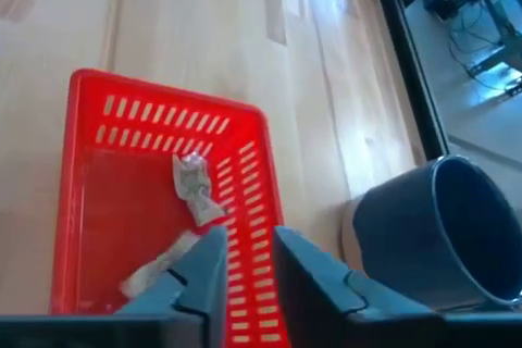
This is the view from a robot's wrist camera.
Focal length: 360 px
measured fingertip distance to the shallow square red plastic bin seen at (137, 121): 5.0 inches
